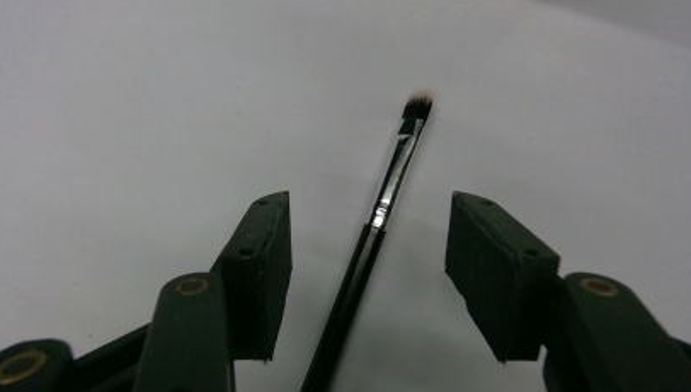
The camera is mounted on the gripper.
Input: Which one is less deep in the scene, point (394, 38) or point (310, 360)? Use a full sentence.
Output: Comparing point (394, 38) and point (310, 360), the smaller distance from the camera belongs to point (310, 360).
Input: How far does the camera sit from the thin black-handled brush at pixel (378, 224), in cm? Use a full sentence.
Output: The estimated depth of the thin black-handled brush at pixel (378, 224) from the camera is 12.3 cm.
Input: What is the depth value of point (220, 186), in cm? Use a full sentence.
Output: From the lens, point (220, 186) is about 12.4 cm away.
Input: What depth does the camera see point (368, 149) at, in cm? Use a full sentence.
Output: The estimated depth of point (368, 149) from the camera is 12.9 cm.
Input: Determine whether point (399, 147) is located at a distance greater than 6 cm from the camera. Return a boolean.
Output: true
